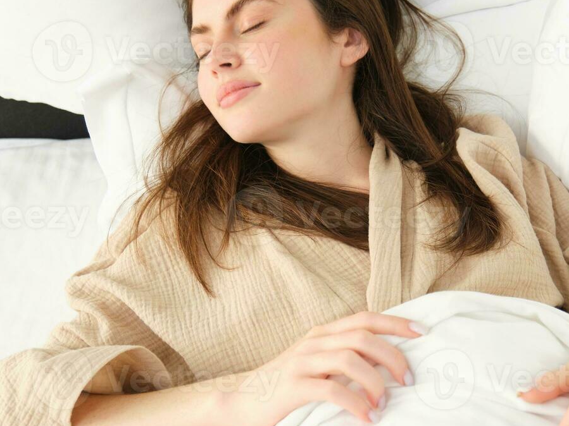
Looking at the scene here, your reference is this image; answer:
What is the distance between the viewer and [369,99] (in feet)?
4.11

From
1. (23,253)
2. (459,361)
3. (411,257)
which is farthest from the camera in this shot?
(23,253)

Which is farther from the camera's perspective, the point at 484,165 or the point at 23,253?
the point at 23,253

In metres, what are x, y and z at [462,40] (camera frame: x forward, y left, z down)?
(1.29, -0.25, -0.24)

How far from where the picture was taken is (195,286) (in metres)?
1.08

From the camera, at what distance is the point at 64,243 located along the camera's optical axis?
4.61ft

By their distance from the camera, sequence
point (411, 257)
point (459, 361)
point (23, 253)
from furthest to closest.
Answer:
point (23, 253) > point (411, 257) > point (459, 361)

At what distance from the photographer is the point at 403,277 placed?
1.07 metres

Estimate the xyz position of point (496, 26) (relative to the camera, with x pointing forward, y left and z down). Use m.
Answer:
(1.29, -0.30, -0.26)

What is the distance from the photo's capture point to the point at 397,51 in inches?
50.8

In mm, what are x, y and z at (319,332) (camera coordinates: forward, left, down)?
(950, -37, 122)

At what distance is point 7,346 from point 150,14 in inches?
18.7

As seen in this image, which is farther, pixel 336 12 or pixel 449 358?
pixel 336 12

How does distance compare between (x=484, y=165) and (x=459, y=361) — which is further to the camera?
(x=484, y=165)

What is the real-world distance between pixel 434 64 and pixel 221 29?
331mm

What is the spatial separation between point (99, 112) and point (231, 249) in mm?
329

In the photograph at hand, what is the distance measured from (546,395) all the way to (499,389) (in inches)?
1.8

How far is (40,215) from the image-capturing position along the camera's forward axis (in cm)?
146

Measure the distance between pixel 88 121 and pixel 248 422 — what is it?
21.7 inches

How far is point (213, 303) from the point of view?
107 centimetres

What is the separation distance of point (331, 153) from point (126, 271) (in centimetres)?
30

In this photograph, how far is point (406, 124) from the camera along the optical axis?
123 centimetres

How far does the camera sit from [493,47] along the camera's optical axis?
1.28m
